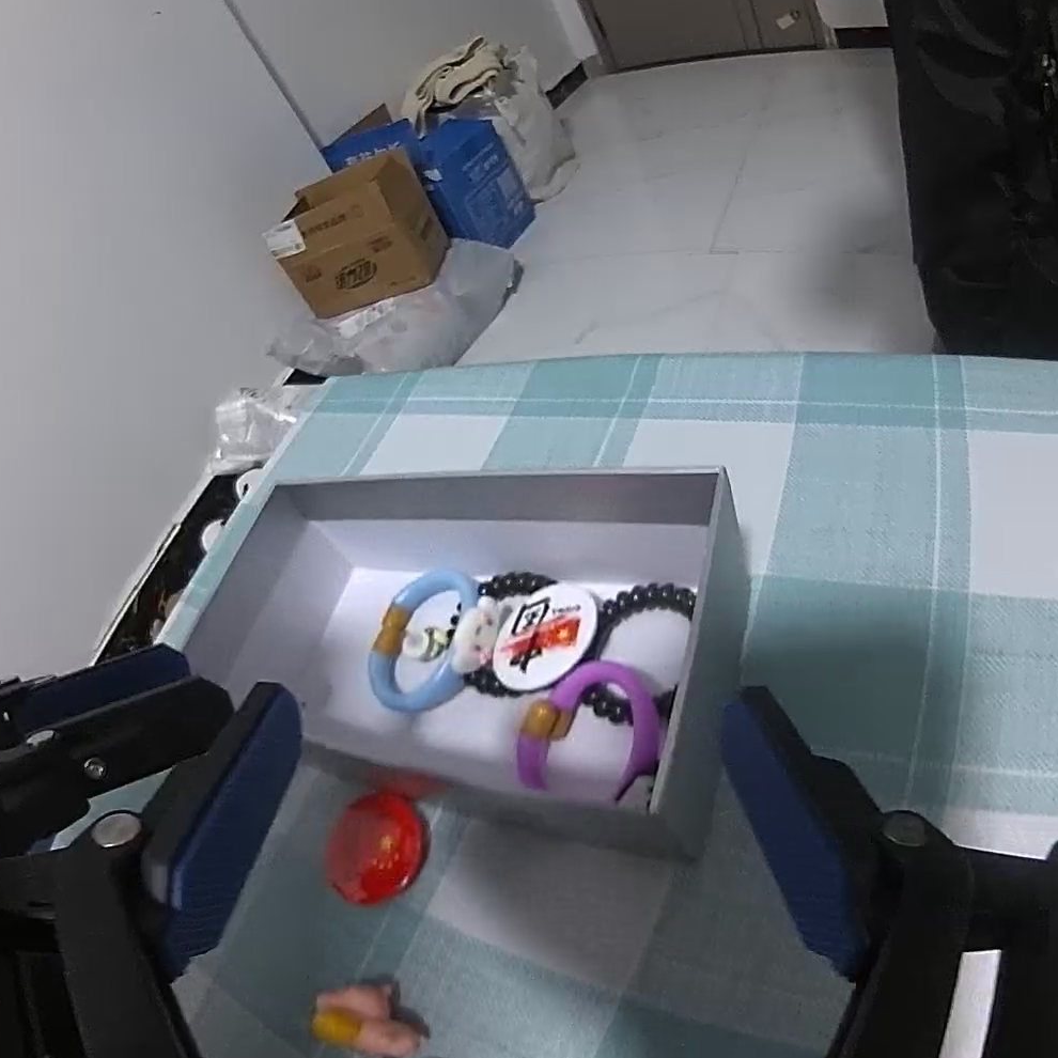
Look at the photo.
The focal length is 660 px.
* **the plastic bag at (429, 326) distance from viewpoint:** 109.3 centimeters
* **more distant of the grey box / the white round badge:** the grey box
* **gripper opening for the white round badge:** 4.2 centimeters
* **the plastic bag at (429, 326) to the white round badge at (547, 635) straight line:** 96.2 centimeters
